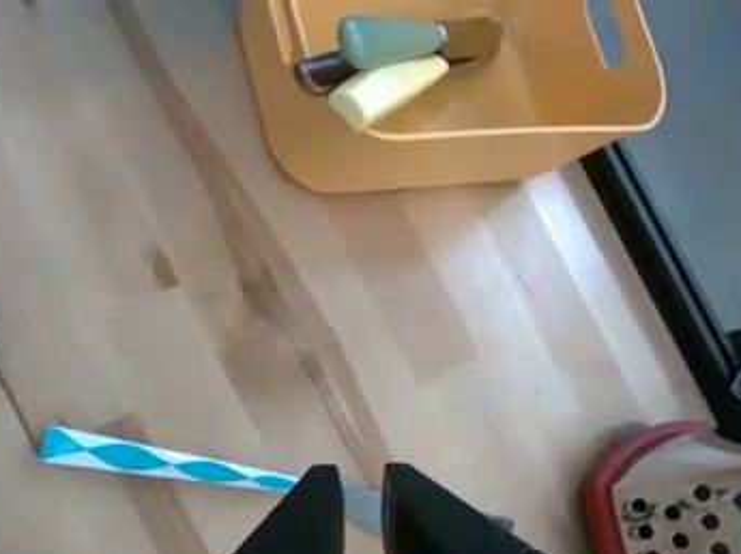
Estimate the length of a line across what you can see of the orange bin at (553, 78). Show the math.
True size ≈ 20.6 cm
Edge pixels: (256, 96), (664, 96)
Size in pixels = 664 - 256 = 408 px
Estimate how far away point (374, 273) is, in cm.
35.8
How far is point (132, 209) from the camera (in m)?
0.32
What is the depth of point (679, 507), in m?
0.32
